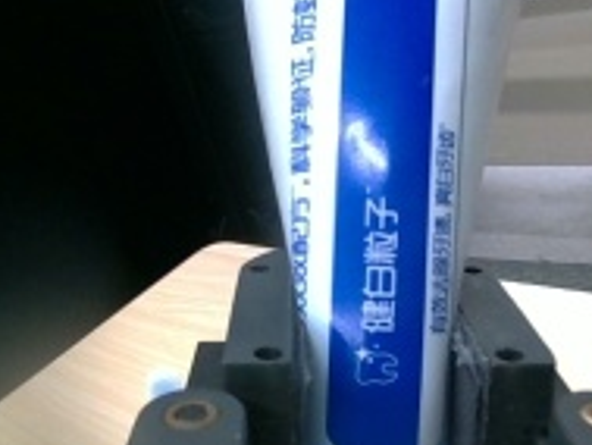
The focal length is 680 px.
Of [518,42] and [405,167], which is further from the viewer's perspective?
[518,42]

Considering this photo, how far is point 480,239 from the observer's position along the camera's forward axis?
1.707m

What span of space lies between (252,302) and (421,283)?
0.074 feet

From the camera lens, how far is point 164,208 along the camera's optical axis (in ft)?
5.073

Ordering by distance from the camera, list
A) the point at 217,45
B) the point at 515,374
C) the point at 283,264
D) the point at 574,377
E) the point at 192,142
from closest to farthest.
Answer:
1. the point at 515,374
2. the point at 283,264
3. the point at 574,377
4. the point at 217,45
5. the point at 192,142

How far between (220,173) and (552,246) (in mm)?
794

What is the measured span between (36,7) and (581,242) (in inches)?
48.89

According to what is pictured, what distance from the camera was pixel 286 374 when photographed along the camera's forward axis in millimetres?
78

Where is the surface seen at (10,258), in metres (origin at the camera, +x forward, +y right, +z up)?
(1.278, -0.537, -0.069)

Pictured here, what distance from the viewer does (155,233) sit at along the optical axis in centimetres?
153.4

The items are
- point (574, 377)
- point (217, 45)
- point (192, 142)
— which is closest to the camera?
point (574, 377)

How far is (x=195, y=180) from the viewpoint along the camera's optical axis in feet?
5.254

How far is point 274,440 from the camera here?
0.259 feet

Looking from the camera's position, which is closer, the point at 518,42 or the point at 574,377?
the point at 574,377

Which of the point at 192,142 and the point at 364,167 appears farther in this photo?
the point at 192,142

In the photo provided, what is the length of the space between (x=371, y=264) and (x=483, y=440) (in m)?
0.025

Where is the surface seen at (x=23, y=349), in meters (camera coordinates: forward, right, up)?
(1.307, -0.530, -0.248)

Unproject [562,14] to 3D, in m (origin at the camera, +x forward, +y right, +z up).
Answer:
(1.307, 0.504, 0.392)

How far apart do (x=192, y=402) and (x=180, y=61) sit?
1447 millimetres

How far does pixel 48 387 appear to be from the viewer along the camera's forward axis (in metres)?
0.541

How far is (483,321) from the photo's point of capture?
0.087 m

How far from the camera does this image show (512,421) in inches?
3.08

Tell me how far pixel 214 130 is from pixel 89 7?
35.5 centimetres
